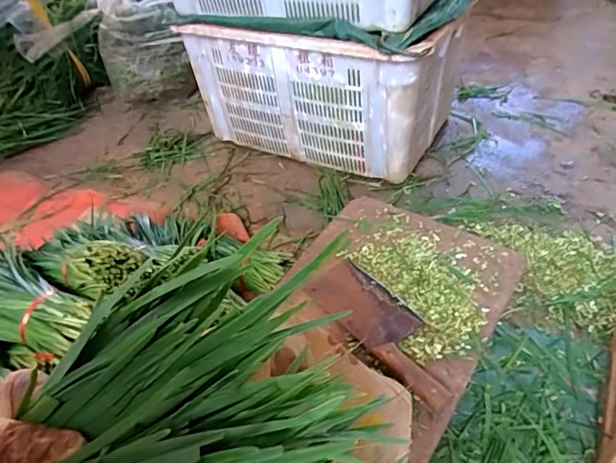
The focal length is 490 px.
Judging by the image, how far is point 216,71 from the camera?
1.270 meters

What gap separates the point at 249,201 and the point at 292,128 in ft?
0.718

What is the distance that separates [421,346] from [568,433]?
27.7 cm

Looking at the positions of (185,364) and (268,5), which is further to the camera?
(268,5)

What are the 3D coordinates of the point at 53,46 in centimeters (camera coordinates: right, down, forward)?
(-87.3, -63.4, 166.6)

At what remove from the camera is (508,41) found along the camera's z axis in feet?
6.213

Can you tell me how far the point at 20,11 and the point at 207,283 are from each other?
1817mm

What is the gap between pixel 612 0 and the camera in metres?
2.076

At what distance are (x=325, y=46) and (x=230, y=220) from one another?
42.7 cm

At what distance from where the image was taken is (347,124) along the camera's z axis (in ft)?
3.801

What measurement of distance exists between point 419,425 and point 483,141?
942mm

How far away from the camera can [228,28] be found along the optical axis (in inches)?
43.73

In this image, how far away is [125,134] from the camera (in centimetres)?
160.7

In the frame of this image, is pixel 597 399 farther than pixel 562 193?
No

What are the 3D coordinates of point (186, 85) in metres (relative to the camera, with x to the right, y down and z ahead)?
(-0.407, -0.487, 1.627)

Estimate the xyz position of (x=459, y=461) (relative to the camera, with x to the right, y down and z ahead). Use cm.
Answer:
(22.5, 34.2, 72.4)

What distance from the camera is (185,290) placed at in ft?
0.910

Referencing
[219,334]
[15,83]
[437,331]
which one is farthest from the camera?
[15,83]

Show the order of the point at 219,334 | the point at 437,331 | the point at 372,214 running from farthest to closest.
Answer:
the point at 372,214, the point at 437,331, the point at 219,334

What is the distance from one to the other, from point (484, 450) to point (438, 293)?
0.243 metres

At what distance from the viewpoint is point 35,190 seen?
1337mm

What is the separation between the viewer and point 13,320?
0.663 metres

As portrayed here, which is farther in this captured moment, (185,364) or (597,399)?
(597,399)
